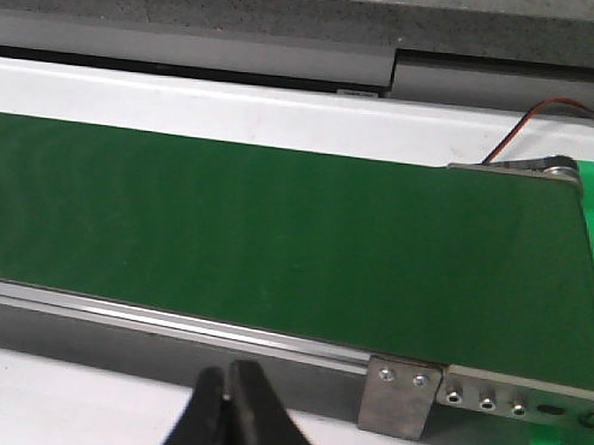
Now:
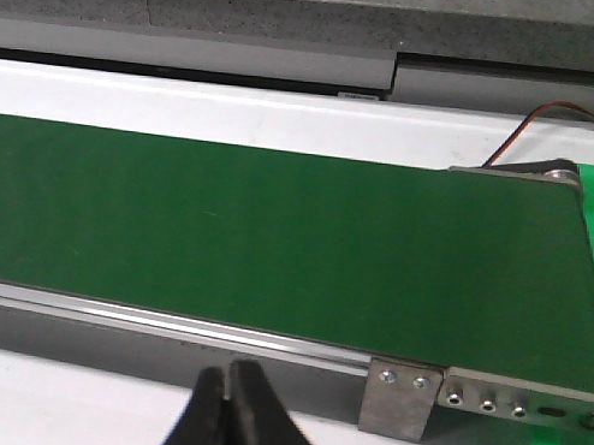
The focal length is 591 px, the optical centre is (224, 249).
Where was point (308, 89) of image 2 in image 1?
[307, 86]
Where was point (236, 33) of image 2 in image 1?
[235, 30]
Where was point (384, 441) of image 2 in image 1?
[384, 440]
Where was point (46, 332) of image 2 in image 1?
[46, 331]
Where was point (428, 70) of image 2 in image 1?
[428, 67]
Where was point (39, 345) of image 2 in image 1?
[39, 344]
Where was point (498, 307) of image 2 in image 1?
[498, 305]
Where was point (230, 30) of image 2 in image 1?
[229, 27]
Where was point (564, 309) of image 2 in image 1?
[564, 307]
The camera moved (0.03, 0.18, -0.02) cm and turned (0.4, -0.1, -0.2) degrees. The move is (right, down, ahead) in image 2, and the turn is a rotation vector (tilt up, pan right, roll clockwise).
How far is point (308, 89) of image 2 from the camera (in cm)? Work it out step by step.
Match in image 1: (307, 86)
Lens distortion: small
Without the rotation = (307, 86) rotated by (-0.4, 0.1, 0.2) degrees = (308, 91)
Disparity in y = 91 - 89 = 2 px, too small to triangulate
Depth ~ 56.8 cm
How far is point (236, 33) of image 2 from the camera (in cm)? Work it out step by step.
Match in image 1: (235, 30)
Lens distortion: small
Without the rotation = (235, 30) rotated by (-0.4, 0.1, 0.2) degrees = (237, 35)
Disparity in y = 35 - 33 = 2 px, too small to triangulate
Depth ~ 52.4 cm
